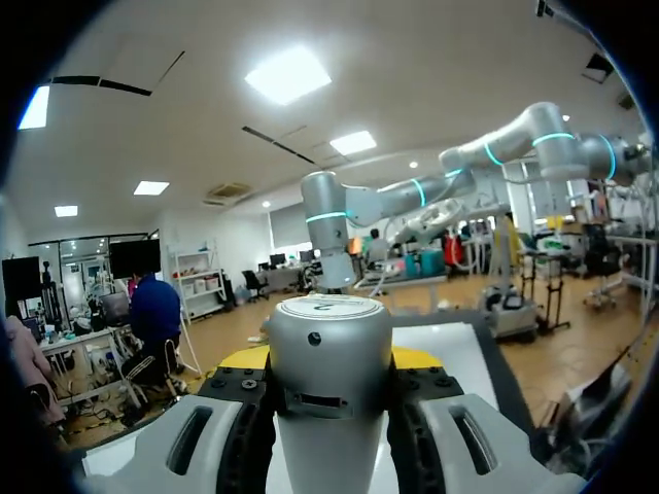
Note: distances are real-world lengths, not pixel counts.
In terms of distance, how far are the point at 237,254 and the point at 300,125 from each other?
402.6cm

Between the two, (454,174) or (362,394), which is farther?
(454,174)

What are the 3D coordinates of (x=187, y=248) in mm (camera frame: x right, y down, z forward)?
(-3378, -144, 4209)

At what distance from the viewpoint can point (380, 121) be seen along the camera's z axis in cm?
252.7

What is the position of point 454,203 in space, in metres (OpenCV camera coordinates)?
(0.827, -0.356, 1.317)

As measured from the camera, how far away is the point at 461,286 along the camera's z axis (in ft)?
10.832

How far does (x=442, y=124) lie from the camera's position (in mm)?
2570

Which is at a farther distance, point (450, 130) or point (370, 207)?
point (450, 130)

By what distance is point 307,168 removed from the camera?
12.738ft

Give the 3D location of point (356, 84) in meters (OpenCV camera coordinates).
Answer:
(0.224, -1.727, 1.714)

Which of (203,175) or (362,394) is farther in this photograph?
(203,175)

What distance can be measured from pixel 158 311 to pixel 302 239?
4.828 m

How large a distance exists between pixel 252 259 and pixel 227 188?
7.749 feet

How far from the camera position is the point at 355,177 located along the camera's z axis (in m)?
4.597

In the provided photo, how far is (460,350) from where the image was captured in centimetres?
42.9

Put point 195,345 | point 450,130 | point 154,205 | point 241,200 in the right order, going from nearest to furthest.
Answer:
point 195,345, point 450,130, point 154,205, point 241,200

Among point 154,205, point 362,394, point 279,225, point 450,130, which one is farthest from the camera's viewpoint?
point 279,225

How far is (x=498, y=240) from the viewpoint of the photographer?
1721mm

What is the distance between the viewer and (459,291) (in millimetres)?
3055

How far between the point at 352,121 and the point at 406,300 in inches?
107.02

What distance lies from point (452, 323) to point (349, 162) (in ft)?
12.612

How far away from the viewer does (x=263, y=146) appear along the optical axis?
268.7 cm

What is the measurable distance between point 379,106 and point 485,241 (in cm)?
337.3
